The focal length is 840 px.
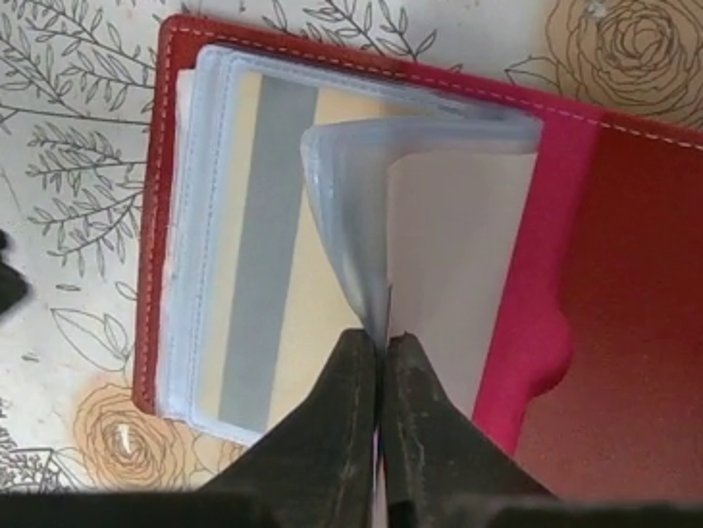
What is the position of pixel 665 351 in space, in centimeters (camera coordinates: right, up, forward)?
(6.4, -1.8, 16.8)

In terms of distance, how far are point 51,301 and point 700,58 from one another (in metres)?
0.176

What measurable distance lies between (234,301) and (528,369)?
71 millimetres

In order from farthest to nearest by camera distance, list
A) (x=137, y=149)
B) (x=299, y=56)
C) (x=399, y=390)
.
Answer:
(x=137, y=149), (x=299, y=56), (x=399, y=390)

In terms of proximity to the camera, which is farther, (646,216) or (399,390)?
(646,216)

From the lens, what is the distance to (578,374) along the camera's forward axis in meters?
0.176

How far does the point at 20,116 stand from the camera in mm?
218

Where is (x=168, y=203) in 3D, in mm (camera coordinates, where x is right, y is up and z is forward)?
(-44, 15, 206)

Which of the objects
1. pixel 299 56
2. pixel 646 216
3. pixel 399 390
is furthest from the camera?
pixel 299 56

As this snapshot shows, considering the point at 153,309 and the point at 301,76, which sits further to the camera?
the point at 153,309

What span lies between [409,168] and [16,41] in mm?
121

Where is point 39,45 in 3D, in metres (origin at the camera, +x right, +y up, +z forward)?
(-0.078, 0.055, 0.209)

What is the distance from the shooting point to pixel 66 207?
8.73 inches

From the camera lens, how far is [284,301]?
196mm

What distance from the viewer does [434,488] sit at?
3.09 inches

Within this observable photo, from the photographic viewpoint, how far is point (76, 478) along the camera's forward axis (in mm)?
250

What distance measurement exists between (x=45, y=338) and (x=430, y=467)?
180 millimetres

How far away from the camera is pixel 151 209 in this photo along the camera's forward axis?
20.9cm

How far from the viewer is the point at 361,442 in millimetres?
94

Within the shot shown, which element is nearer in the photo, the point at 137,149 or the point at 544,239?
the point at 544,239

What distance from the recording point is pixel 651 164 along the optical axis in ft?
0.525

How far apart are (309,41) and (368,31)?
0.54 inches

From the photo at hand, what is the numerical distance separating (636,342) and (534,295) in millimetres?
23
